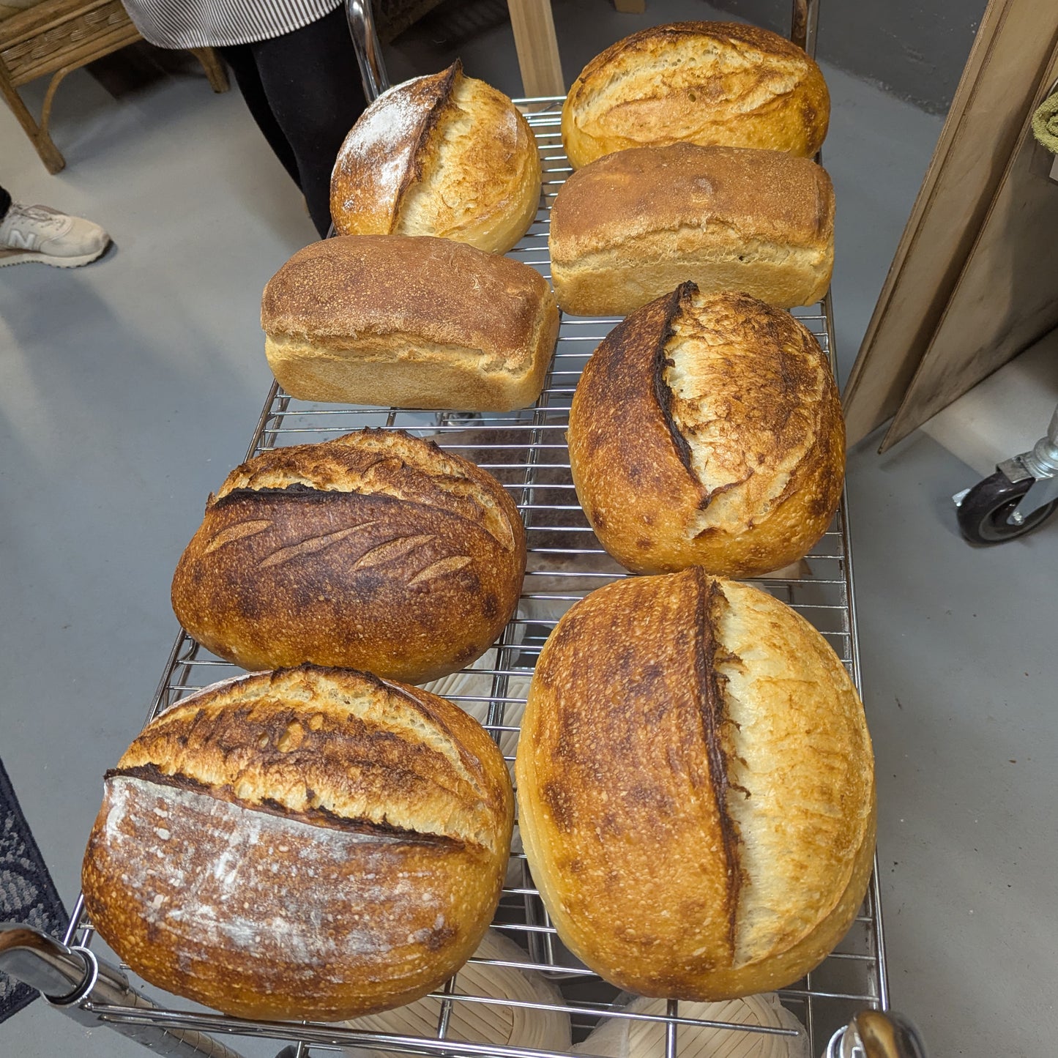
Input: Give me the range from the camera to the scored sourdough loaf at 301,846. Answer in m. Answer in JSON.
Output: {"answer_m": 0.663}
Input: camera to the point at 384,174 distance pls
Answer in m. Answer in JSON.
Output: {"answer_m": 0.991}
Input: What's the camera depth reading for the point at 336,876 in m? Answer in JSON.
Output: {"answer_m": 0.661}
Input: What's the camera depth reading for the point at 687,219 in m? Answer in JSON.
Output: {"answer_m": 0.899}
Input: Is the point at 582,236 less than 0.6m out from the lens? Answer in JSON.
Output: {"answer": false}
